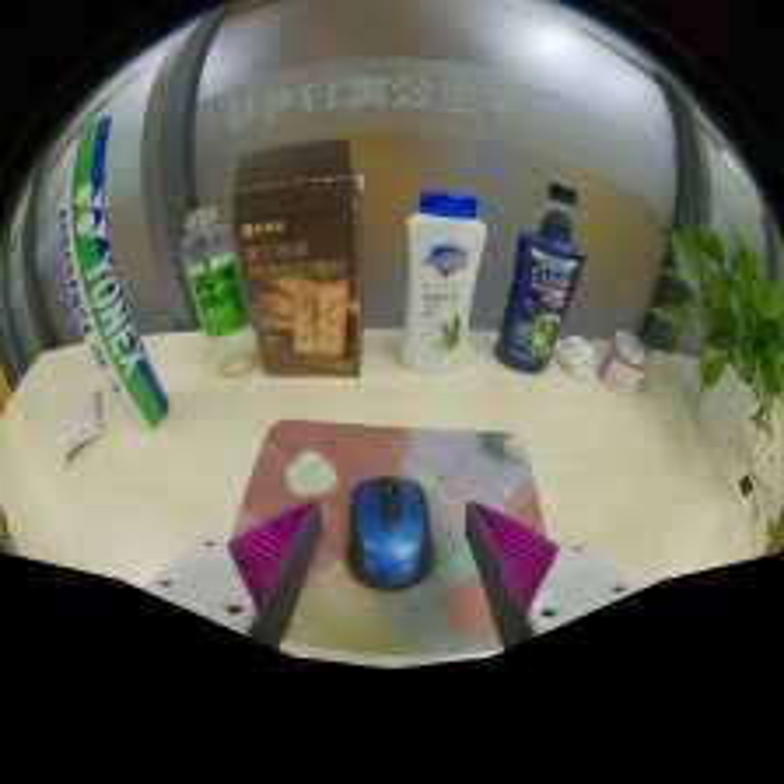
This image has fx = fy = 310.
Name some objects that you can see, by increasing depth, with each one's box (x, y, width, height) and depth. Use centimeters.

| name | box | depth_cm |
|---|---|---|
| blue computer mouse | [346, 476, 88, 112] | 18.8 |
| brown snack box | [234, 140, 126, 234] | 22.3 |
| clear plastic bottle | [182, 206, 77, 172] | 24.6 |
| white body wash bottle | [399, 192, 87, 179] | 26.0 |
| colorful mouse pad | [234, 420, 312, 238] | 26.4 |
| dark blue shampoo bottle | [497, 182, 87, 192] | 27.4 |
| small white jar | [598, 329, 53, 67] | 31.4 |
| small white packet | [556, 336, 42, 46] | 36.4 |

